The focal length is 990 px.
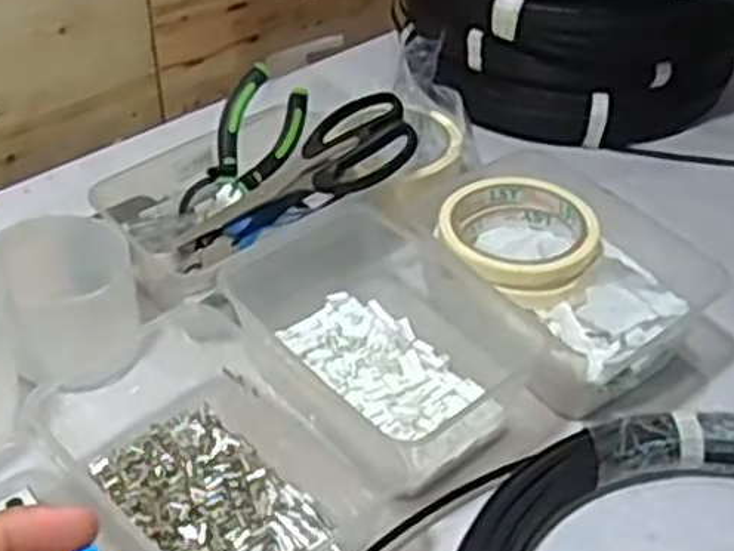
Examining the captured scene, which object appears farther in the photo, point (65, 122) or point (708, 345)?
point (65, 122)

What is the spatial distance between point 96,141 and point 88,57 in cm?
8.4

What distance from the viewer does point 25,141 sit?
0.879 m

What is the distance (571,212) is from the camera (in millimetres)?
635

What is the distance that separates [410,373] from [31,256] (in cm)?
24.6

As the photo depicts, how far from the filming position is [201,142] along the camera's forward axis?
678mm

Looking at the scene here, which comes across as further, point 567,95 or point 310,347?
point 567,95

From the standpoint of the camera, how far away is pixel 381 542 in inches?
20.19

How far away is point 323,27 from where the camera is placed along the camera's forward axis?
3.475 feet

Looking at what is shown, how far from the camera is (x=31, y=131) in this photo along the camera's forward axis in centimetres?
88.0

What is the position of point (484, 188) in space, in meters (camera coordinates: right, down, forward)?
(0.076, -0.056, 0.644)

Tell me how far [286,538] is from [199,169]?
10.82 inches

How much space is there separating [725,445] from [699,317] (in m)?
0.123

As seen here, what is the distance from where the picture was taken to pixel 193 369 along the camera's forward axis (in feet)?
1.968

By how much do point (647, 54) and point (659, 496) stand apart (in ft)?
1.158

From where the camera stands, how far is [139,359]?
60.9 centimetres

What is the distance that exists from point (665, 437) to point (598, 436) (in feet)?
0.120

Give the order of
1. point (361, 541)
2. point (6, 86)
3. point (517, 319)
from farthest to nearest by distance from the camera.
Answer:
point (6, 86) → point (517, 319) → point (361, 541)

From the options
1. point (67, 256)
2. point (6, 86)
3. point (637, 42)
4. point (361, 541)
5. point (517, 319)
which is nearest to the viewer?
point (361, 541)

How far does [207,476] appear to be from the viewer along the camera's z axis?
0.532m

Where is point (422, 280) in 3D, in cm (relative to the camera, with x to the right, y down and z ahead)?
(3.7, 0.4, 66.4)

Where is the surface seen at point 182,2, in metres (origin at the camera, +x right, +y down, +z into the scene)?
(-0.172, -0.253, 0.919)

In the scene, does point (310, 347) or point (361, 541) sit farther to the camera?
point (310, 347)
